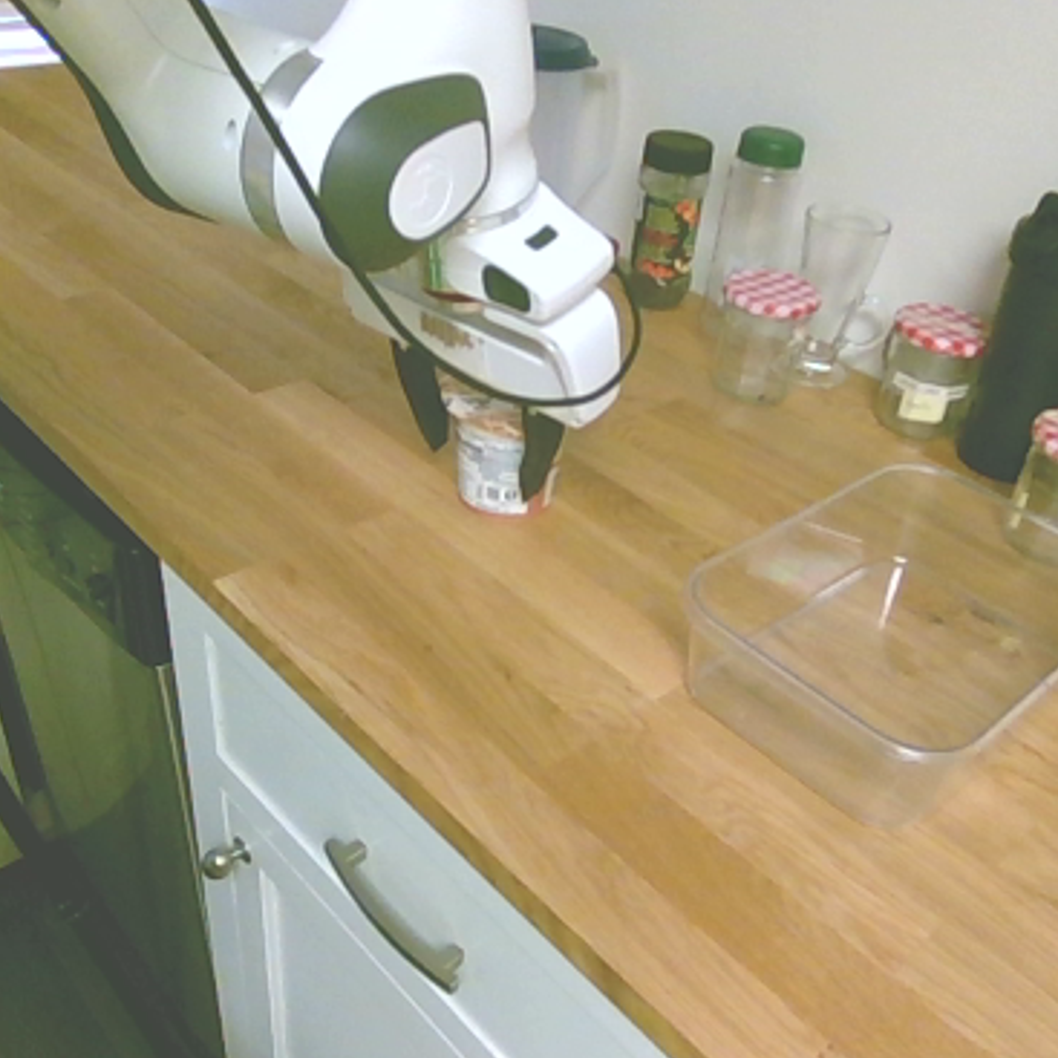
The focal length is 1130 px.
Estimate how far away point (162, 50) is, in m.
0.517
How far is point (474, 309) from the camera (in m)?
0.663
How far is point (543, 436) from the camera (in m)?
0.710
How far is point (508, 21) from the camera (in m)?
0.536
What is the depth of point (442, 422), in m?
0.791
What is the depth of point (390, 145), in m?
0.490
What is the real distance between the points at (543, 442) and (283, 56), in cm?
28.0
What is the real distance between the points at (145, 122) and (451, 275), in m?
0.169
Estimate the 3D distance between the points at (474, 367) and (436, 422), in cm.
10.0
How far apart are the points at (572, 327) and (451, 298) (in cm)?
7.8
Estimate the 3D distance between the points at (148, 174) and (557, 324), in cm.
21.9
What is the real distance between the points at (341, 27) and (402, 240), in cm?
9.6
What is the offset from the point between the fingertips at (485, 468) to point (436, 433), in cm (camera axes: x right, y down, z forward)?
-3.4, -2.4, 0.3
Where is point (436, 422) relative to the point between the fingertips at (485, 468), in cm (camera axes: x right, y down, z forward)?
-3.4, -3.2, -0.4
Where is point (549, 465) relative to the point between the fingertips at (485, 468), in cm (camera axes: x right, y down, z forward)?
4.4, 0.2, -4.1
